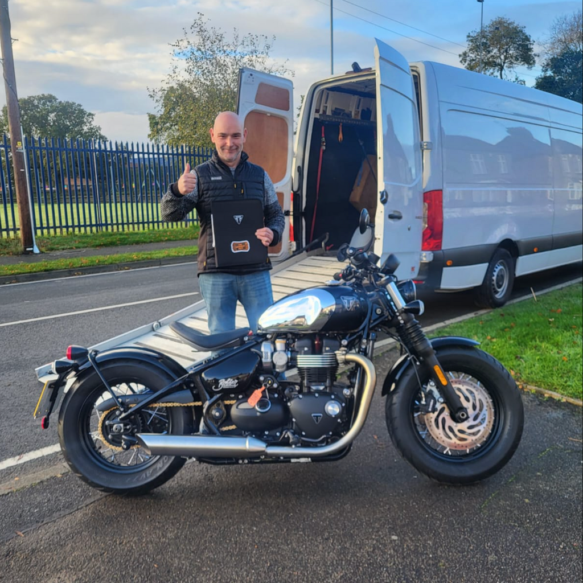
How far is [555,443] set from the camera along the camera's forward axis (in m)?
3.49

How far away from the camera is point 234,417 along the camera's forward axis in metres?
2.73

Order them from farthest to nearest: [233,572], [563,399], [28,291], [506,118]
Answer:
[28,291] > [506,118] > [563,399] > [233,572]

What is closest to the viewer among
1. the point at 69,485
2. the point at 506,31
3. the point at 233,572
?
the point at 233,572

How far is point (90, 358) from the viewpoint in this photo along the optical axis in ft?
9.04

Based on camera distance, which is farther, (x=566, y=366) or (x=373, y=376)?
(x=566, y=366)

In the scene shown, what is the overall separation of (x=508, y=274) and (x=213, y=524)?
5472mm

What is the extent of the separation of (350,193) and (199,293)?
2.78 m

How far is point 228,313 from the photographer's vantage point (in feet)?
11.4

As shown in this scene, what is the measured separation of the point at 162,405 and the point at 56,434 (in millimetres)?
1333

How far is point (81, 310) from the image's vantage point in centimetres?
710

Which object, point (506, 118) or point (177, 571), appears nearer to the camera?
point (177, 571)

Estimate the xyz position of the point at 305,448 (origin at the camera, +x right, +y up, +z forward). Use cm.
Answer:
(7, -78, 268)

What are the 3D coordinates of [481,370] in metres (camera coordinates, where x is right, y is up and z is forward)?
(1.03, -0.43, 2.93)

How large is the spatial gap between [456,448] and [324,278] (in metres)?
3.01

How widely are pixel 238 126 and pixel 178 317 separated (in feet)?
7.99

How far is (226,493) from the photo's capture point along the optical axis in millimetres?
2930

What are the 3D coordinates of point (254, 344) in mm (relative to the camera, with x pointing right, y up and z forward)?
(-190, -275, 2783)

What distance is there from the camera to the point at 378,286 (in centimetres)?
285

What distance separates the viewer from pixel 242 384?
2.73 metres

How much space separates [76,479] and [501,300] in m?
5.51

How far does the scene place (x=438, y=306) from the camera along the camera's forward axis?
7168 millimetres
